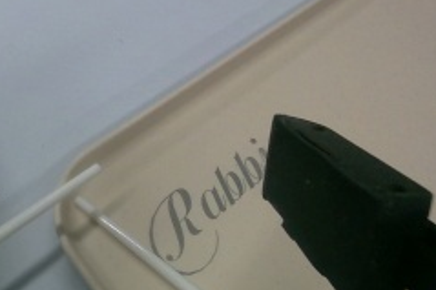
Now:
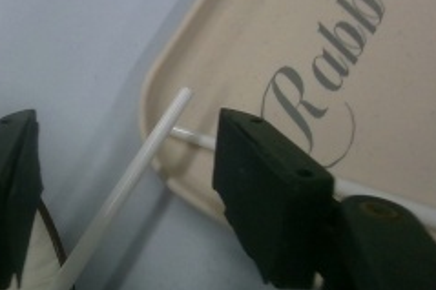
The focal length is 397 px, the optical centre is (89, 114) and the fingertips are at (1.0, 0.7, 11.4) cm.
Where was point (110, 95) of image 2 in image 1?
[46, 161]
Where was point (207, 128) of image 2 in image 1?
[109, 212]
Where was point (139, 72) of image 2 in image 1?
[75, 152]
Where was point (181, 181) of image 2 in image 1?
[74, 246]
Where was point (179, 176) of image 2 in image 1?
[74, 240]
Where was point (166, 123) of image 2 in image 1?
[73, 184]
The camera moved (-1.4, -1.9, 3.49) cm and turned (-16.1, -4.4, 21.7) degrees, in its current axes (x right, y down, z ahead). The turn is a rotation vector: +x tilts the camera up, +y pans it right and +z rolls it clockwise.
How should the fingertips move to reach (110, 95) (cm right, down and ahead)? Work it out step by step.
In image 1: (46, 161)
Lens distortion: small
Without the rotation = (46, 161) rotated by (16.1, 4.4, -21.7) degrees = (75, 58)
Disparity in y = 58 - 95 = -37 px
Pixels from centre = 58 - 114 = -56 px
Depth = (focal length · move down - pixels from centre · move ahead) / disparity = (397 · (-1.9) - (-56) · 3.49) / (-37) = (-754.3 - (-195.44)) / (-37) = -558.86 / (-37) = 15.1 cm
Right of the camera = (x - centre x) · depth / focal length = (110 - 89) · 15.1 / 397 = 0.8 cm
Down from the camera = (y - centre y) · depth / focal length = (95 - 114) · 15.1 / 397 = -0.7 cm
From the fingertips = (right, down, depth) - fingertips = (0.8, -0.7, 15.1) - (1.0, 0.7, 11.4) = (-0.2, -1.4, 3.7) cm
Between the fingers? no
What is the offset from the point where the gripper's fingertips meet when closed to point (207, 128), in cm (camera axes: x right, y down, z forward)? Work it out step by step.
In image 1: (109, 212)
Lens distortion: small
Without the rotation = (109, 212) rotated by (16.1, 4.4, -21.7) degrees = (152, 82)
Disparity in x = 152 - 207 = -55 px
Pixels from centre = 152 - 89 = 63 px
Depth = (focal length · move right - pixels from centre · move ahead) / disparity = (397 · (-1.4) - 63 · 3.49) / (-55) = (-555.8 - 219.87) / (-55) = -775.67 / (-55) = 14.1 cm
Right of the camera = (x - centre x) · depth / focal length = (207 - 89) · 14.1 / 397 = 4.2 cm
Down from the camera = (y - centre y) · depth / focal length = (128 - 114) · 14.1 / 397 = 0.5 cm
From the fingertips = (right, down, depth) - fingertips = (4.2, 0.5, 14.1) - (1.0, 0.7, 11.4) = (3.2, -0.2, 2.7) cm
Between the fingers? no
